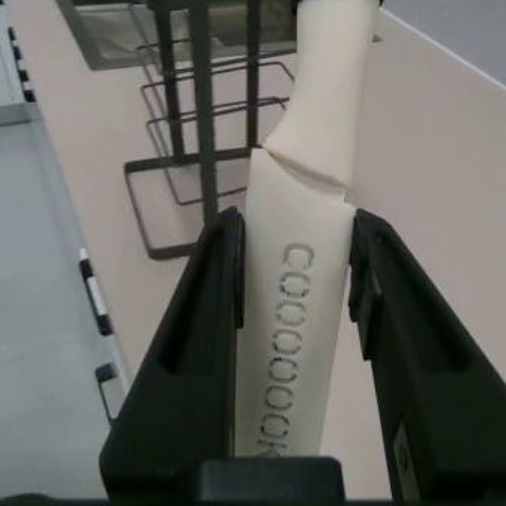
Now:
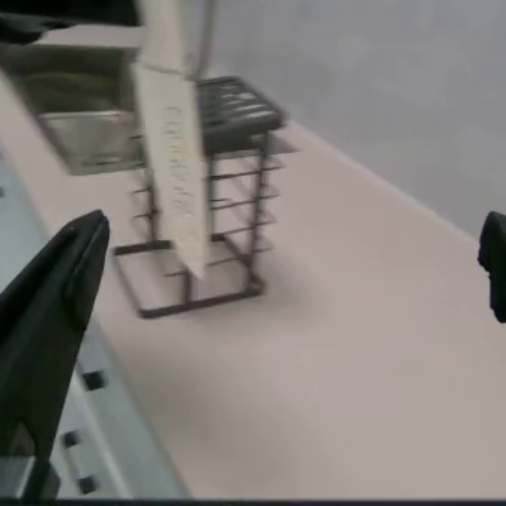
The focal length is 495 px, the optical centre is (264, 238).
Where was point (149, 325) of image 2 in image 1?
[159, 267]
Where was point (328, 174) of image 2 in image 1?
[421, 70]
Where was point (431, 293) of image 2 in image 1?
out of view
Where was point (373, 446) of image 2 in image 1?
hidden
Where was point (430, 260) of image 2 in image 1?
out of view
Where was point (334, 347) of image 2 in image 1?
hidden
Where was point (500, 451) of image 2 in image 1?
out of view
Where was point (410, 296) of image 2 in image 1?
out of view
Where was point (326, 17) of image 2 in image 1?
out of view
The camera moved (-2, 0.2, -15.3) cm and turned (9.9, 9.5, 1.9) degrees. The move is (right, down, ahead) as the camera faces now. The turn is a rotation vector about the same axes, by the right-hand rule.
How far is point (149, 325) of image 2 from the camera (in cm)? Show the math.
In image 1: (159, 267)
Lens distortion: small
Without the rotation = (159, 267) rotated by (-9.9, -9.5, -1.9) degrees = (67, 364)
Disparity in x = 67 − 149 = -82 px
Pixels from centre = 67 − 264 = -197 px
Depth = (focal length × move right − pixels from centre × move ahead) ÷ disparity = (495 × (-2) − (-197) × (-15.3)) ÷ (-82) = (-990 − 3014.1) ÷ (-82) = -4004.1 ÷ (-82) = 48.8 cm
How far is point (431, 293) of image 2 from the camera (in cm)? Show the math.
In image 1: out of view, so can't triangulate
Depth by eye ≈ 60.0 cm
